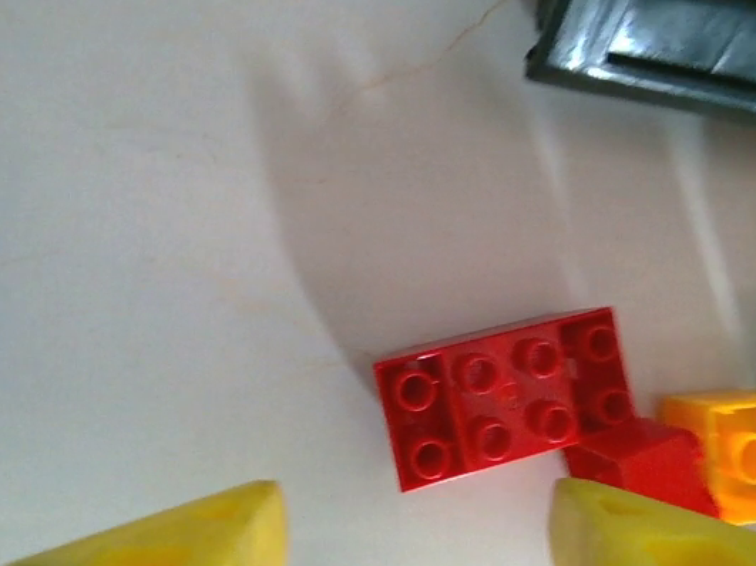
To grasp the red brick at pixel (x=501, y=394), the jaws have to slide right.
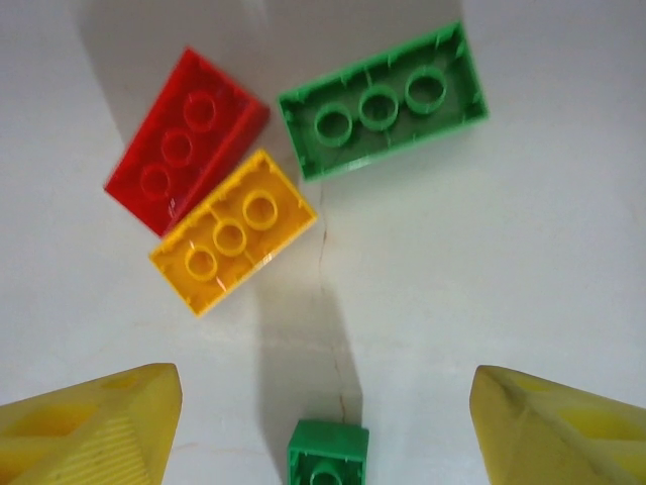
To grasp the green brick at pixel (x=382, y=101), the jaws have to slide right.
